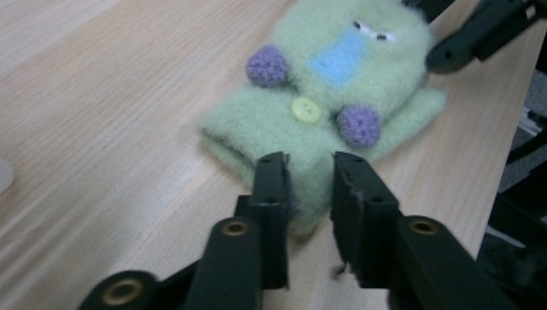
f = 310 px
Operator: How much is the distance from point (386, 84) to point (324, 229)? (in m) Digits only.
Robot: 0.061
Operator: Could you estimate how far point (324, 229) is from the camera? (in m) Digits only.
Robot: 0.116
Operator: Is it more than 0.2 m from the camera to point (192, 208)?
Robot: no
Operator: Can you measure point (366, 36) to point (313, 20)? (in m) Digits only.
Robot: 0.023
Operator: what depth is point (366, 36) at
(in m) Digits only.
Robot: 0.128
